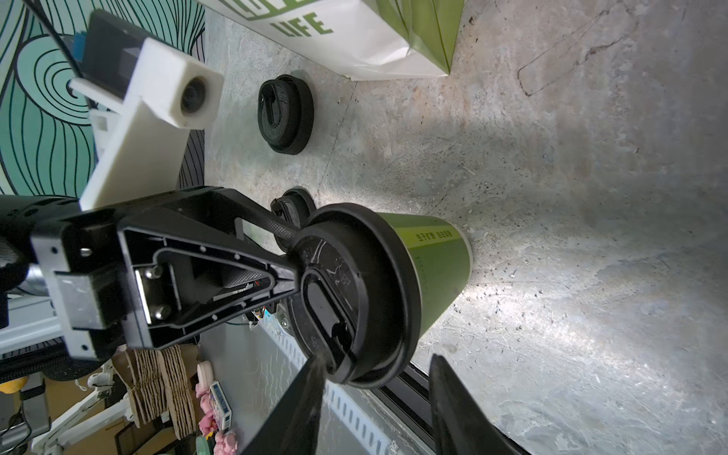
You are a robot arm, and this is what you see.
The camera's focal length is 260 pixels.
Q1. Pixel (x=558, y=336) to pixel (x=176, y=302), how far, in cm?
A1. ~22.5 centimeters

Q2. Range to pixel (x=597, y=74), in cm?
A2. ~14.3 centimeters

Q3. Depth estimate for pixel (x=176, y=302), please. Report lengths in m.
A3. ~0.134 meters

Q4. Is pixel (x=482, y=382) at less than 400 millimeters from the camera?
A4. yes

